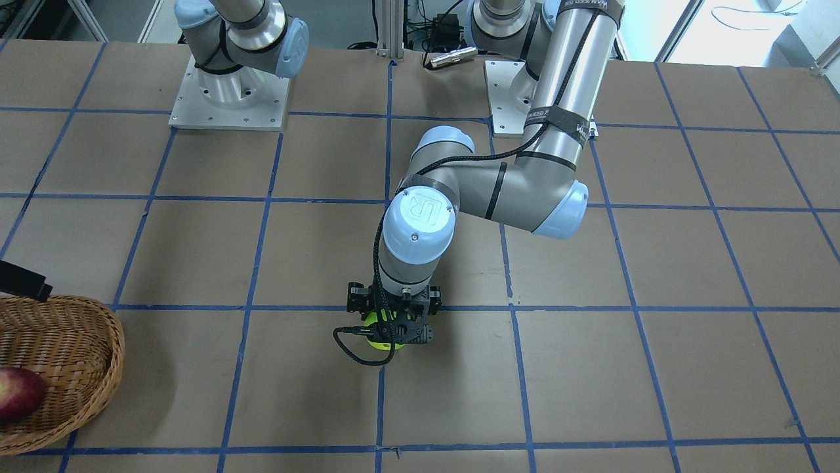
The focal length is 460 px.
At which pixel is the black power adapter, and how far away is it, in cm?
(444, 29), 223.8 cm
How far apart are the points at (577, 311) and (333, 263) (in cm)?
48.0
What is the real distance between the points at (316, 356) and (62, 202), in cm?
63.7
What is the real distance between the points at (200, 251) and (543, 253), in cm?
68.1
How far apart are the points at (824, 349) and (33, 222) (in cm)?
154.2
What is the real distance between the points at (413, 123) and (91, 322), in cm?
75.1
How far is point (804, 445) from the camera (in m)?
0.769
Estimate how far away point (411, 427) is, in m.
0.749
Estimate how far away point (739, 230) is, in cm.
97.8
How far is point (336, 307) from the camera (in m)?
0.848
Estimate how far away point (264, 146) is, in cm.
103.2
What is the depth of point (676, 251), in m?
0.943
